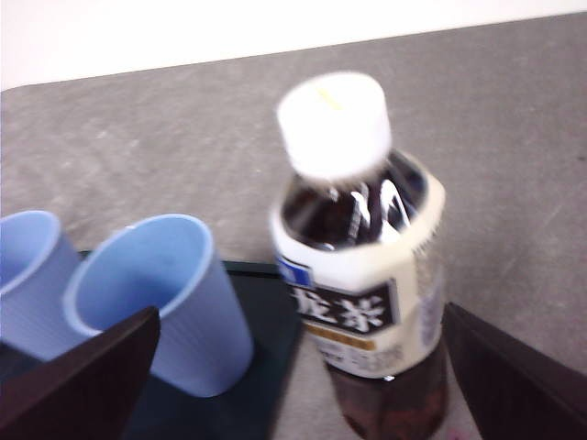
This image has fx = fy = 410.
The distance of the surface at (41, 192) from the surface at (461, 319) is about 551 millimeters.
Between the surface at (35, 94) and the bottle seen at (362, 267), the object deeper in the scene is the surface at (35, 94).
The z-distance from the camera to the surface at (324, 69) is 571 millimeters.
